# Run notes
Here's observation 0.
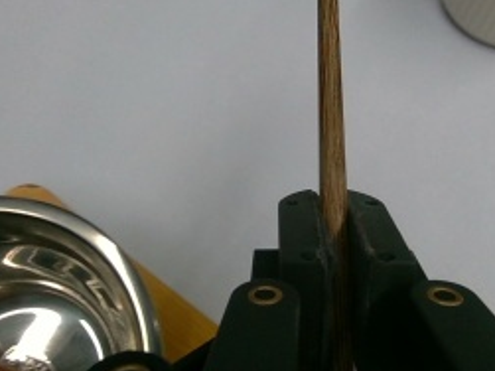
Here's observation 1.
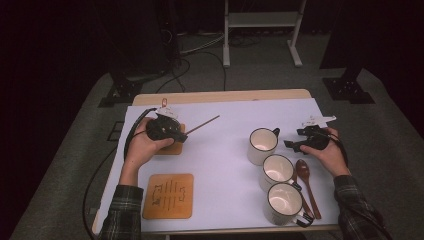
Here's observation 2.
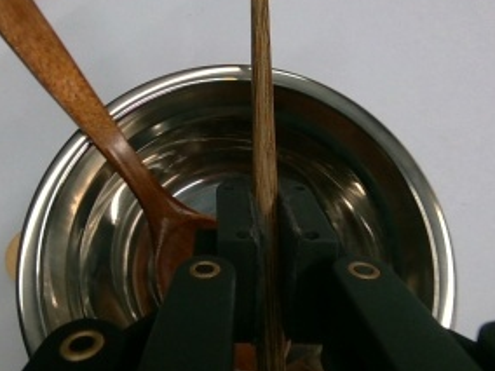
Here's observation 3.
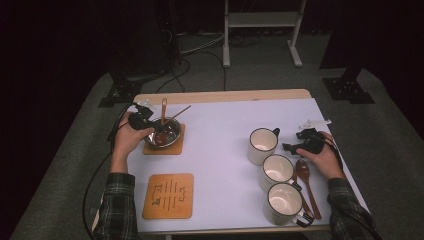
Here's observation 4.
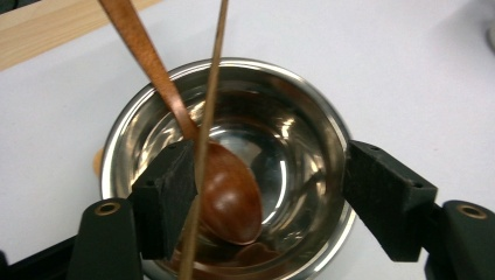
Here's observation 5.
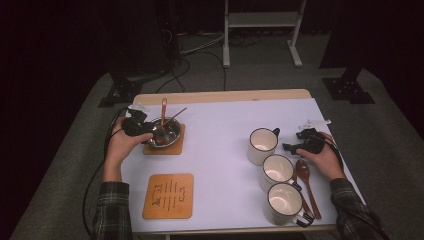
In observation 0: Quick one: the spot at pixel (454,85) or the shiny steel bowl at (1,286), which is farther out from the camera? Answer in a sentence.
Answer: The spot at pixel (454,85) is further away.
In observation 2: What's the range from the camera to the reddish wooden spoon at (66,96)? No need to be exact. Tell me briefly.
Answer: 12 centimetres from the camera.
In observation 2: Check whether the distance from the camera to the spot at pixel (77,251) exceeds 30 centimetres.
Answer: no
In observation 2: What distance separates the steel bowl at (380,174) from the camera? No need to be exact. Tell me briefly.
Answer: 14 centimetres or so.
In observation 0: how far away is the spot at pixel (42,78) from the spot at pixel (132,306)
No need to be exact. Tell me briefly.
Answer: 17 centimetres or so.
